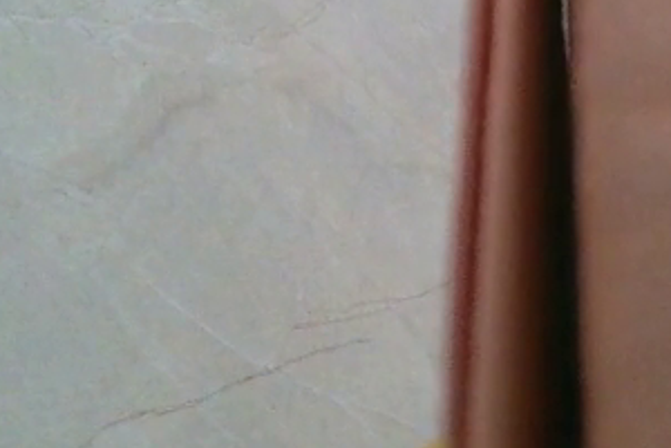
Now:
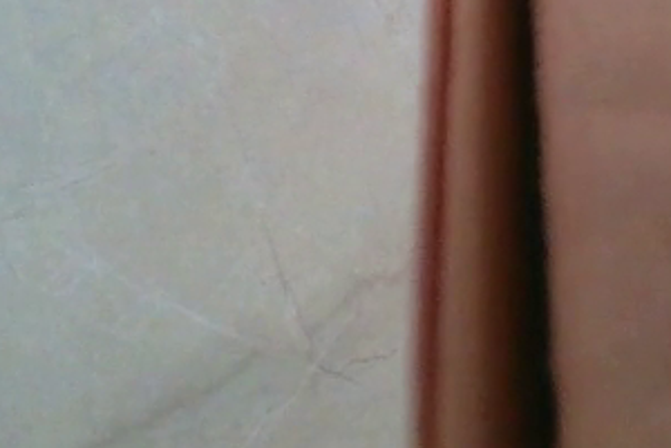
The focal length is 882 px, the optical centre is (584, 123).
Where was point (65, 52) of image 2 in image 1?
out of view
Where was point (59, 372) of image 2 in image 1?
out of view
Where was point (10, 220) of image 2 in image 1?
out of view
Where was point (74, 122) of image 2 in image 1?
out of view
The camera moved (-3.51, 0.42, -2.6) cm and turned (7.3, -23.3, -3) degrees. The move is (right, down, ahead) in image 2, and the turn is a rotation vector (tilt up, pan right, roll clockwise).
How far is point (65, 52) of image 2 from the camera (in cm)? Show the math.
Match in image 1: out of view, so can't triangulate
Estimated depth ≈ 15.3 cm
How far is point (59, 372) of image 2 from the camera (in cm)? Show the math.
Match in image 1: out of view, so can't triangulate
Estimated depth ≈ 12.9 cm
